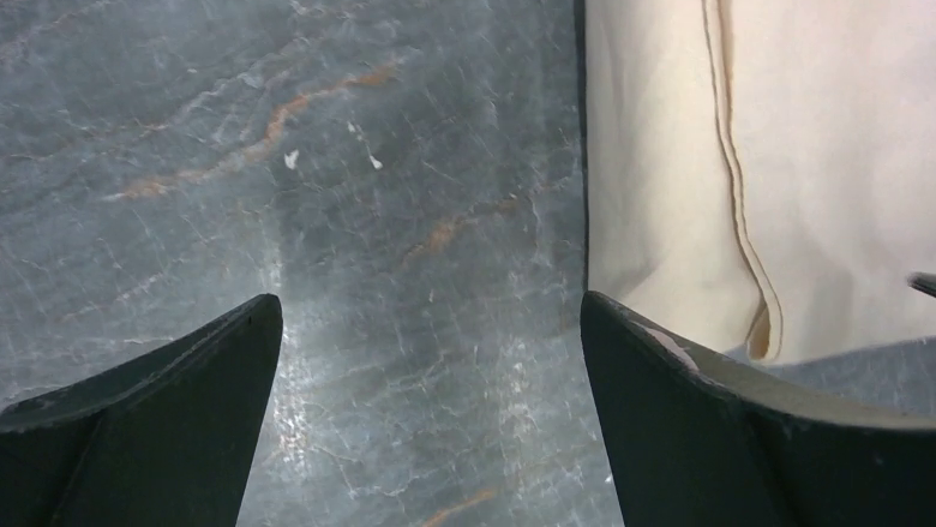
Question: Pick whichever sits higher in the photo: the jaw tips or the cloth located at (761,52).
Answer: the cloth located at (761,52)

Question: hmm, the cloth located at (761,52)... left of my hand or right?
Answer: right

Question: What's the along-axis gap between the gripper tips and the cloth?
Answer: 16.4 centimetres

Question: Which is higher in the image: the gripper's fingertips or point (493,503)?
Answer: the gripper's fingertips

